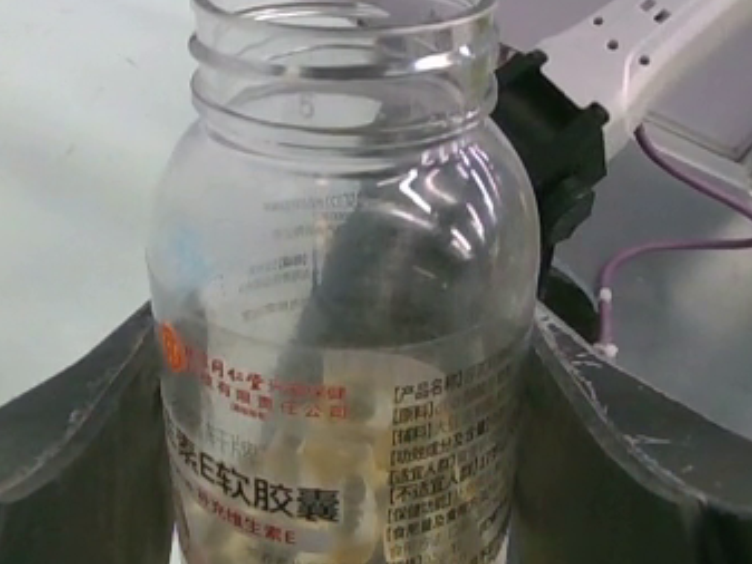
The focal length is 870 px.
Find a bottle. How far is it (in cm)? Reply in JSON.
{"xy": [342, 253], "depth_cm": 9.5}
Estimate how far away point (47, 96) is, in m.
0.56
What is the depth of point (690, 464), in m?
0.08
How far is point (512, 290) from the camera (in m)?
0.11
